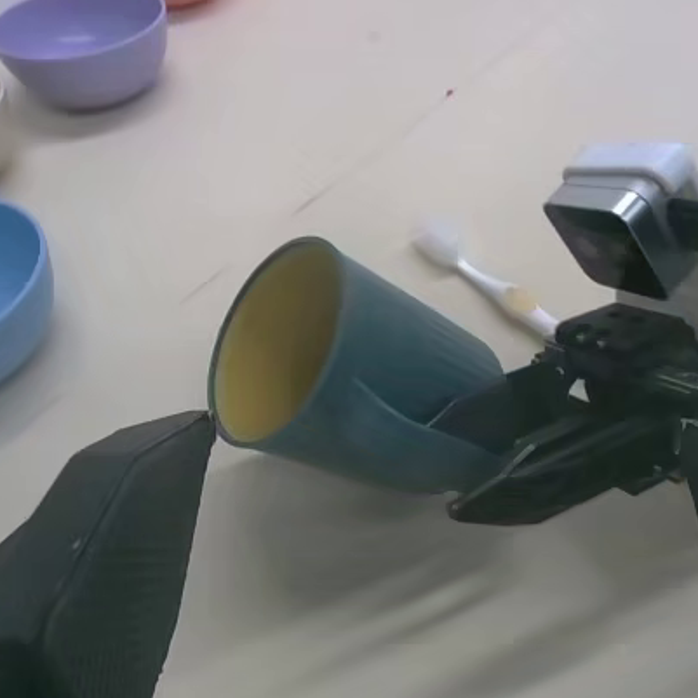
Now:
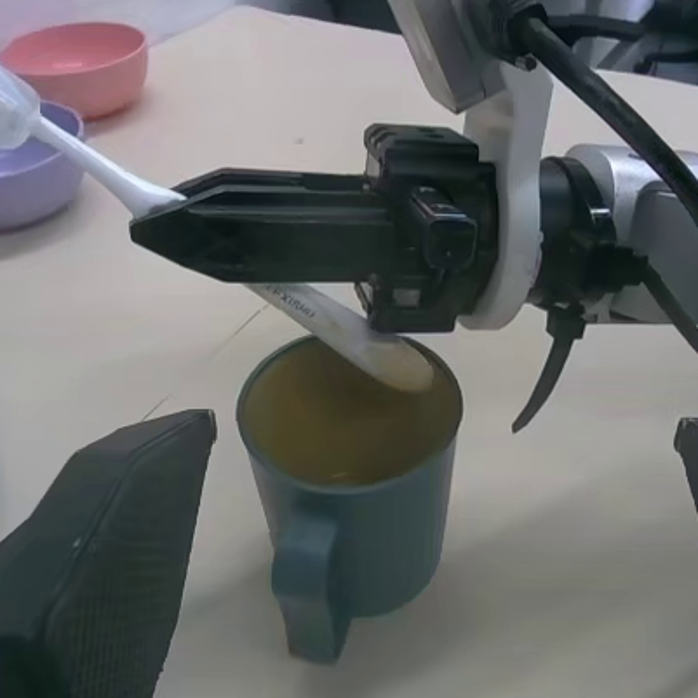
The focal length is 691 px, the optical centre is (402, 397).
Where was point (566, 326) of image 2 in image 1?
moved
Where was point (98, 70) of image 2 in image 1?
out of view
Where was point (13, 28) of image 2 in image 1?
out of view
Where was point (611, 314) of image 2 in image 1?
moved
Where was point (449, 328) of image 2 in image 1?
moved
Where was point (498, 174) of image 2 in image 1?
moved
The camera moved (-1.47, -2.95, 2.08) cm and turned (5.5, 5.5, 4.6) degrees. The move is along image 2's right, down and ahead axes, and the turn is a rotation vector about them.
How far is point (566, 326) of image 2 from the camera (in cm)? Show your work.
Same point in image 1: it moved, so can't triangulate
Depth by eye ≈ 24.4 cm
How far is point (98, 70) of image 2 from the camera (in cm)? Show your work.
Same point in image 1: out of view, so can't triangulate
Depth by eye ≈ 60.7 cm
